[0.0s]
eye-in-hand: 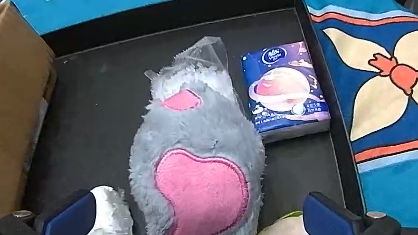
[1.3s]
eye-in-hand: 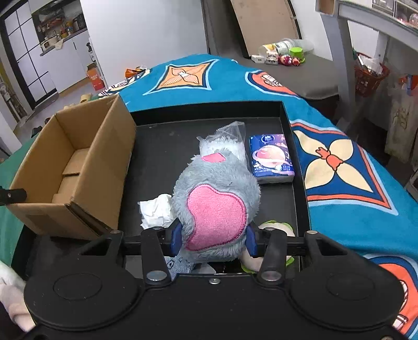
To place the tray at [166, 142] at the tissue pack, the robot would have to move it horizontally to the right in the image.
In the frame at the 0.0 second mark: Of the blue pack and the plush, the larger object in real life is the plush.
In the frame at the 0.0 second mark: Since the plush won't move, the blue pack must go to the left in the image to meet it.
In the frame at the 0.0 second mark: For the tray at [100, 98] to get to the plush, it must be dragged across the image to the right.
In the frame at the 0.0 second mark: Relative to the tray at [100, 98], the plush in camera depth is closer.
